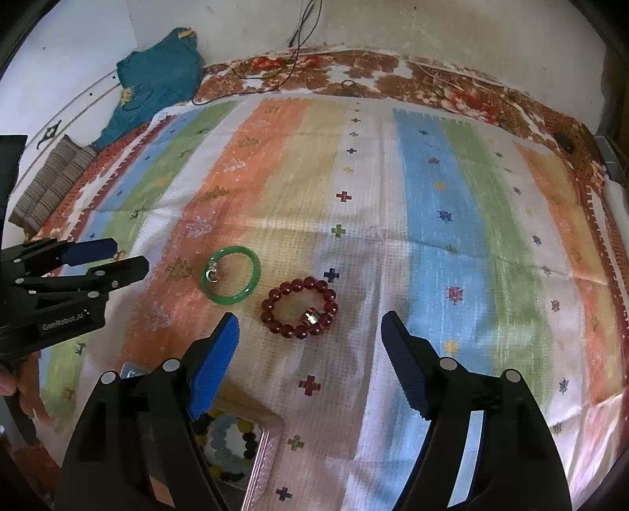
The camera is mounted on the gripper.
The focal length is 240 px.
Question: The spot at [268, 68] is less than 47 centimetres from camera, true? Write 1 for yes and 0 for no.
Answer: 0

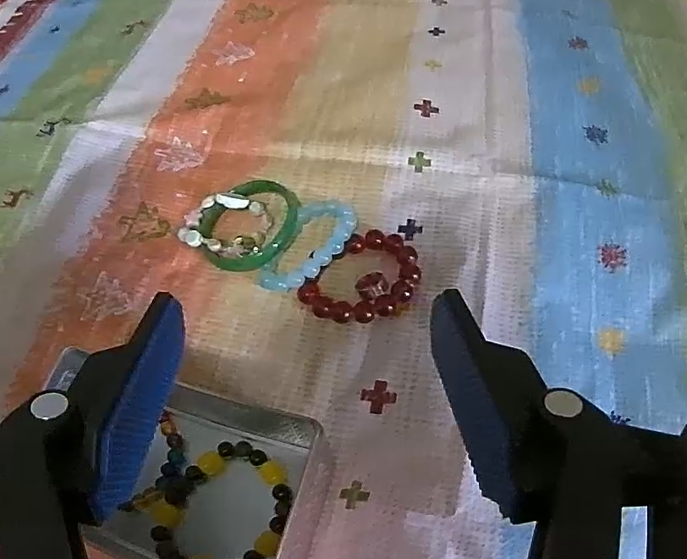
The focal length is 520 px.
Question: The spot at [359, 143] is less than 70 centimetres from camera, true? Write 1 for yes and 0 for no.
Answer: 1

